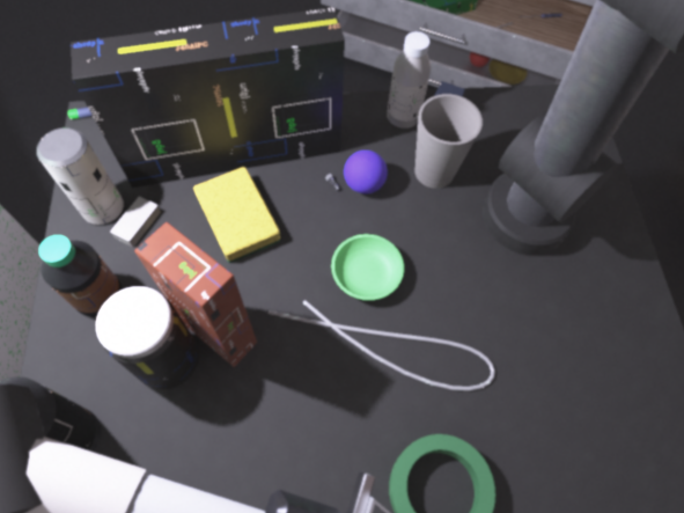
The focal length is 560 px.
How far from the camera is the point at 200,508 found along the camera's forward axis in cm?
27.4

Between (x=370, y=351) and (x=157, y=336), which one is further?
(x=370, y=351)

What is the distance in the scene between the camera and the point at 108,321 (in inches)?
20.92

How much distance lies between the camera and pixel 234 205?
2.343ft

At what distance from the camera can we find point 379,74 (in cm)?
204.5

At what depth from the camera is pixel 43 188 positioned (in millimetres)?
1787

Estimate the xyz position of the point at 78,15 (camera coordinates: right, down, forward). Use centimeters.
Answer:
(-99.8, -91.1, 213.2)

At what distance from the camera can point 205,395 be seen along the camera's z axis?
0.634 meters

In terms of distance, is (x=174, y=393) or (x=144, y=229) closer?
(x=174, y=393)

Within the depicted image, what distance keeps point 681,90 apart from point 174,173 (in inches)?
80.32

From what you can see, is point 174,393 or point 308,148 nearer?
point 174,393

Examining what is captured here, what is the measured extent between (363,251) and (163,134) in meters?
0.282

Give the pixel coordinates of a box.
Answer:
(199, 292)

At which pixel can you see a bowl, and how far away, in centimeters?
(367, 266), 70.6 centimeters

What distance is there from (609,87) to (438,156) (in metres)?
0.252

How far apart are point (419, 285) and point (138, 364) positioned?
34.1 centimetres

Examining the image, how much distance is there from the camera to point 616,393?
647 mm

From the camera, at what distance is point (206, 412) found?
2.051 ft

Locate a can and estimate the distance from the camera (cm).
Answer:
(80,175), 63.3 cm

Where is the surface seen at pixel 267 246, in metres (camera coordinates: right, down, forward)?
(-0.094, -0.013, 0.716)
